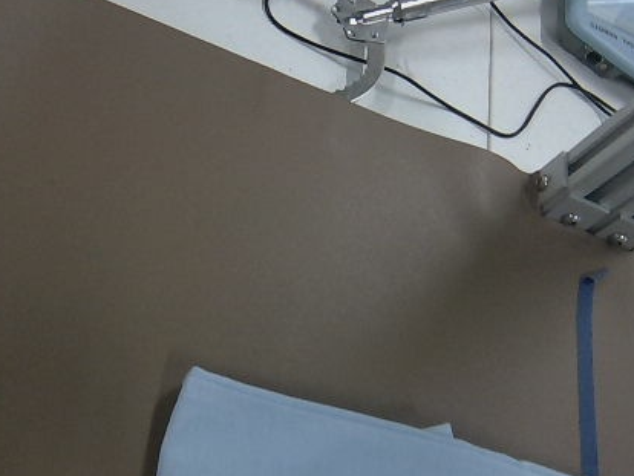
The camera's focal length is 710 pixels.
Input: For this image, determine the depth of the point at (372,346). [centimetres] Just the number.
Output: 32.7
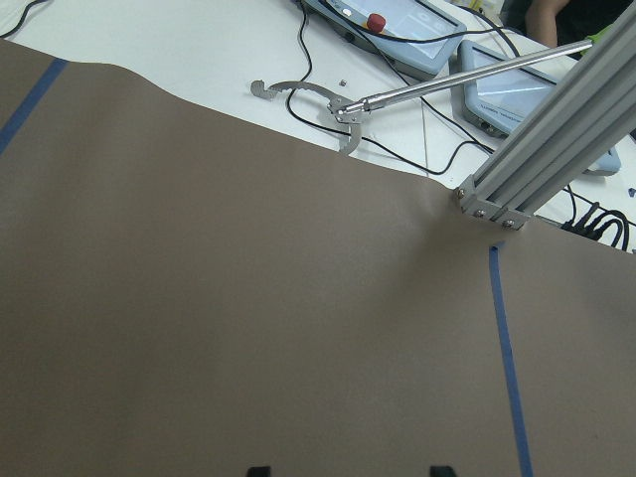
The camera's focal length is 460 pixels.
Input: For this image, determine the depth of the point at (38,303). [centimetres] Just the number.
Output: 26.6
